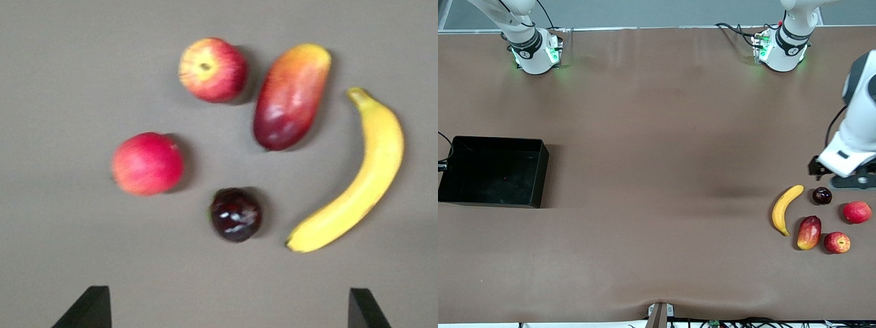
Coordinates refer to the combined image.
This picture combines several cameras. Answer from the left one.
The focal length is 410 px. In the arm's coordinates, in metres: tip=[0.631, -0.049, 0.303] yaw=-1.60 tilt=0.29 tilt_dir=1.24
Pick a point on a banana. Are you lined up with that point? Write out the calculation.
Banana: pixel (355, 182)
Spot straight below the gripper: (318, 212)
Offset right in the image ≈ 0.040 m
Offset up in the image ≈ 0.031 m
Image right, in the arm's axes = (cos(yaw), sin(yaw)) = (cos(-1.60), sin(-1.60)) = (-0.029, -1.000)
Image up, in the arm's axes = (-sin(yaw), cos(yaw)) = (1.000, -0.029)
Move = offset right × image right + offset up × image up = 0.040 × (-0.029, -1.000) + 0.031 × (1.000, -0.029) = (0.030, -0.041) m
Goal = tip + move = (0.631, -0.049) + (0.030, -0.041) = (0.661, -0.090) m
Distance to move = √(0.030² + (-0.041)²) = 0.051 m
Lined up (within 0.02 m)? 0.051 ≥ 0.02, so no
